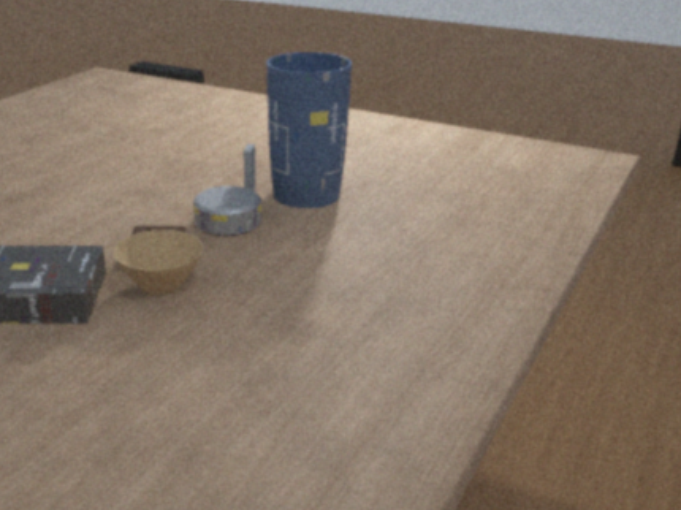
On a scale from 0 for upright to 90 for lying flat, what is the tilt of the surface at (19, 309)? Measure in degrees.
0

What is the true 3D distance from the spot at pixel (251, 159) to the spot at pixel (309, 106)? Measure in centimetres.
10.2

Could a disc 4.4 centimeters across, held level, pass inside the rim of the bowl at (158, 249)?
Yep.

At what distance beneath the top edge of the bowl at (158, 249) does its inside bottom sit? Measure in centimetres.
3.8

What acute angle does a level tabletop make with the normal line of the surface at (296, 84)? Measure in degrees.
0

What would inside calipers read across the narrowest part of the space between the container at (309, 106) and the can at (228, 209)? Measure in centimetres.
4.6

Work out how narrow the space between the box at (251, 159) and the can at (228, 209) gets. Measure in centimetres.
1.0

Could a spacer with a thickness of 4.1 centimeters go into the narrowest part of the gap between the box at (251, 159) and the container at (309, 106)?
Nope.

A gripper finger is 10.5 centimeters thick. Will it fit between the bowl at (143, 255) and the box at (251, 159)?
Yep.

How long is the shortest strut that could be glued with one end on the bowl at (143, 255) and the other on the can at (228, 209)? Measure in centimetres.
8.8

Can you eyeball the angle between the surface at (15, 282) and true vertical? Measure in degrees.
90

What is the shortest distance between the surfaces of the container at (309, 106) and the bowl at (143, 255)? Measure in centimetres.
20.7

